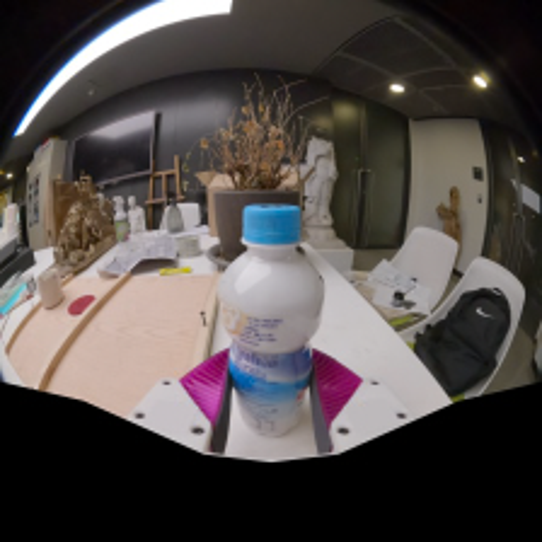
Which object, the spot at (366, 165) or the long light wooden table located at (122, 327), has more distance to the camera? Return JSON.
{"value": "spot at (366, 165)"}
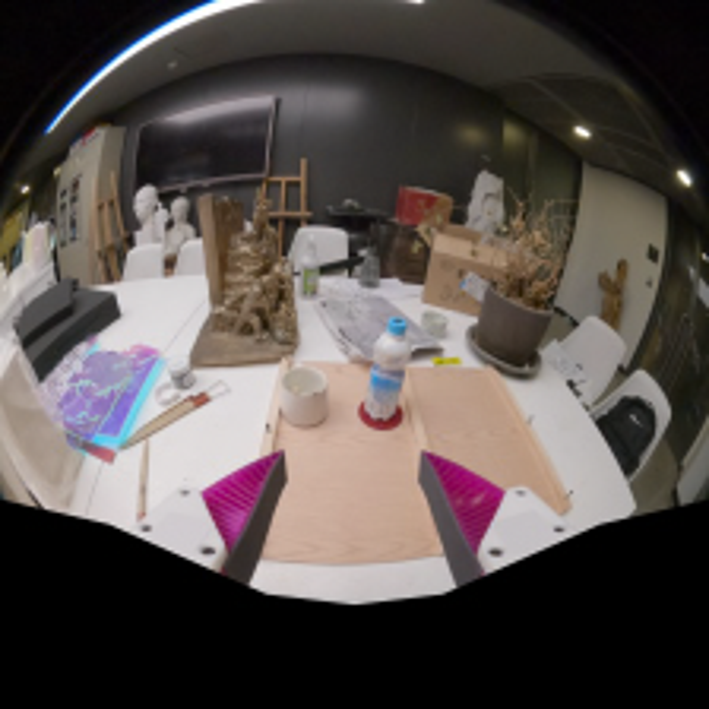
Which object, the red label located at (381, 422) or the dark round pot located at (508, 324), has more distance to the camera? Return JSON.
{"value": "dark round pot"}
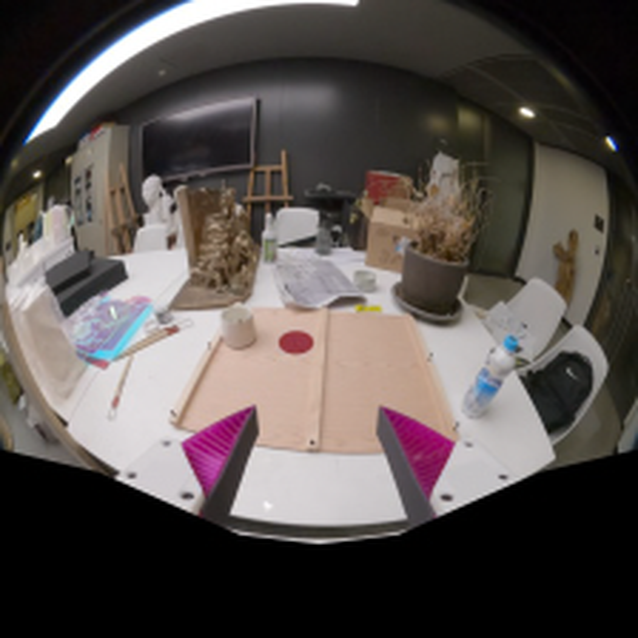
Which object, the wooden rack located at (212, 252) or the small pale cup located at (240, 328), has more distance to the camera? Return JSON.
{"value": "wooden rack"}
